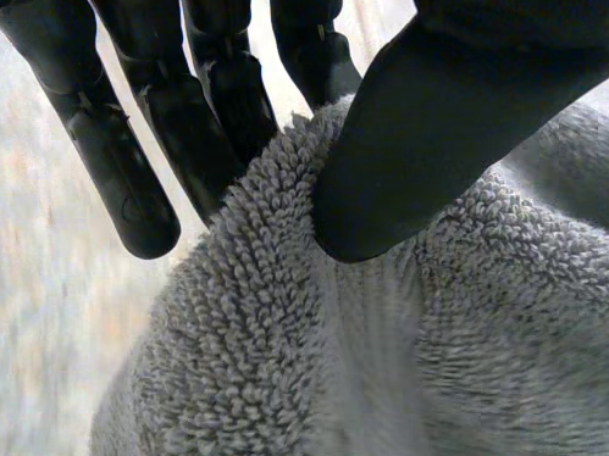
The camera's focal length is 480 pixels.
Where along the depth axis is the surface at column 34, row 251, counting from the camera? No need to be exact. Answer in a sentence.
The camera is 56 centimetres from the surface at column 34, row 251.
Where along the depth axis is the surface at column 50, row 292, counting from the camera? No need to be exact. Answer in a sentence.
The camera is 55 centimetres from the surface at column 50, row 292.
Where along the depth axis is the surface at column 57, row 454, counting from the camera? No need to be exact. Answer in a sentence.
The camera is 51 centimetres from the surface at column 57, row 454.
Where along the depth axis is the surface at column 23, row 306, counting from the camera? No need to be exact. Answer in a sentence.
The camera is 55 centimetres from the surface at column 23, row 306.
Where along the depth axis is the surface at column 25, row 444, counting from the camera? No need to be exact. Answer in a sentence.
The camera is 51 centimetres from the surface at column 25, row 444.
